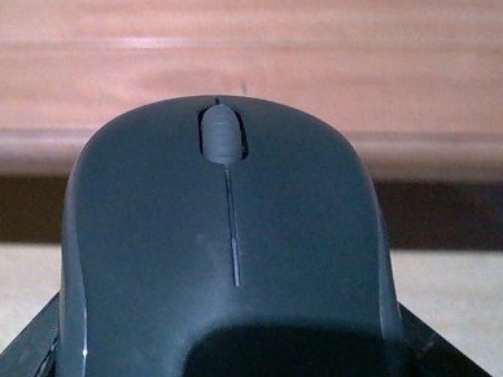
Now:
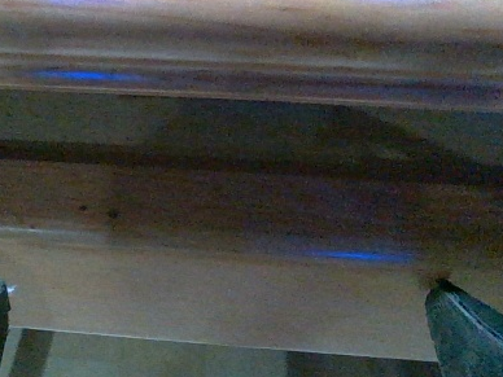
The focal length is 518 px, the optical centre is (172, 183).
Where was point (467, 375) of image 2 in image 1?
on the gripper
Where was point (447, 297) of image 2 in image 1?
on the gripper
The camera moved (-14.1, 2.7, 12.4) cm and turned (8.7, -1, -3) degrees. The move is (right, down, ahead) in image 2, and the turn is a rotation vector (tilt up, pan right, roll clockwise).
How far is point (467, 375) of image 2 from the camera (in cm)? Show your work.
Match in image 1: it moves with the camera, so can't triangulate
Depth by eye ≈ 9.0 cm
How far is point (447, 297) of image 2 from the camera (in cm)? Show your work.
Match in image 1: it moves with the camera, so can't triangulate
Depth by eye ≈ 9.4 cm
